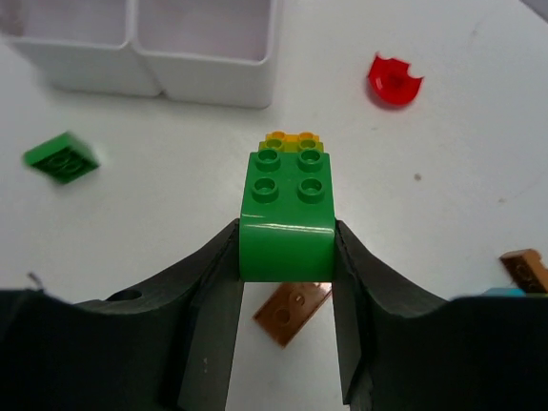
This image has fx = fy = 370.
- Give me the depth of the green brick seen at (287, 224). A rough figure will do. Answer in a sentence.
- Looking through the camera, the green brick seen at (287, 224) is about 12 centimetres away.
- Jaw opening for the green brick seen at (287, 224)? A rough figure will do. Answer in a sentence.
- The green brick seen at (287, 224) has a width of 3 centimetres.
